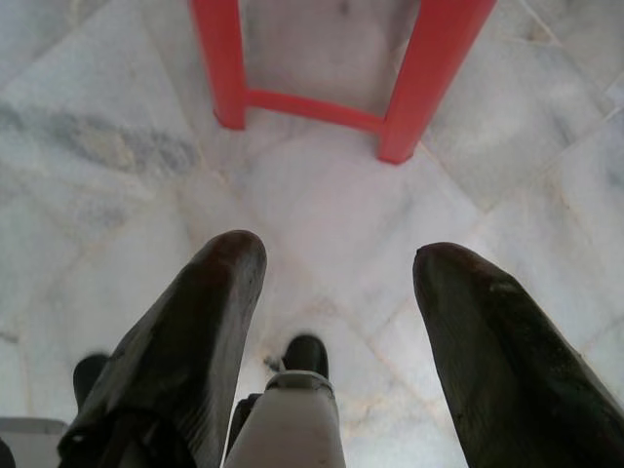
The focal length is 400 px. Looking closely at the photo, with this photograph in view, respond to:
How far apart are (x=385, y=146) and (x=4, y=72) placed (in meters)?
0.659

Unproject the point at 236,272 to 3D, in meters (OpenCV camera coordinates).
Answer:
(-0.015, 0.008, 0.079)

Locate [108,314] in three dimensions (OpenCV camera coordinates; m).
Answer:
(-0.331, 0.134, 0.636)

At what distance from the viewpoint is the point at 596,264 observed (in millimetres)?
657

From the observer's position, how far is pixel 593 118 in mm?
674

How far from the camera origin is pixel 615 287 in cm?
65.5

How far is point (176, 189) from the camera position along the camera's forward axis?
0.651 meters

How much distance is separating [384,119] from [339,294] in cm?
28.5

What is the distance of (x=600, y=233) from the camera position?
0.661 metres

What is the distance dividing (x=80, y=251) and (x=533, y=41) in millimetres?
860

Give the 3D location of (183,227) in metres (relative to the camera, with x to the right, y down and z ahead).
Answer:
(-0.211, -0.008, 0.647)

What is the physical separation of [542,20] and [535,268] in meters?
0.439

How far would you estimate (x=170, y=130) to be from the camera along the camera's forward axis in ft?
2.159

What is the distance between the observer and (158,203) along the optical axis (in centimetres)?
65.0

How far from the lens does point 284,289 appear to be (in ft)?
2.093

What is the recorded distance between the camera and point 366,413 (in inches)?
24.66

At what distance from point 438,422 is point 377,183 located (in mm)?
401

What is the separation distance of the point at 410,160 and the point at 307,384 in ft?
1.407
